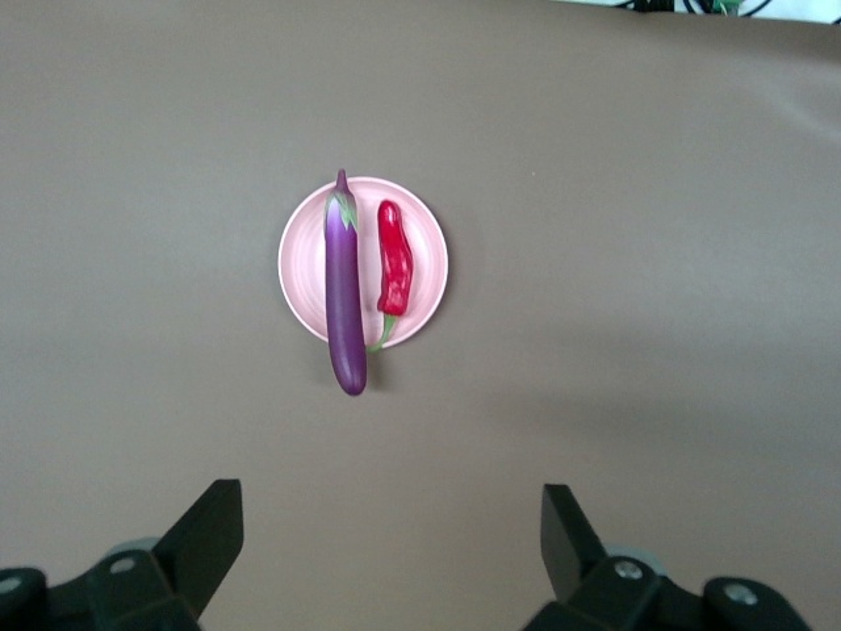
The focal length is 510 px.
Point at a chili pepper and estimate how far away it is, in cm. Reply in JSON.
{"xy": [396, 253], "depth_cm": 57.8}
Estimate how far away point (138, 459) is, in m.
0.651
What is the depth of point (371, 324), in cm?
61.3
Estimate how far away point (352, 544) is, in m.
0.645
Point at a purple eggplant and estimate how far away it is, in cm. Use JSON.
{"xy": [346, 338], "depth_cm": 56.1}
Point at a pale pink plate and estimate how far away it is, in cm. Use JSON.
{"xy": [302, 242], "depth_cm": 61.0}
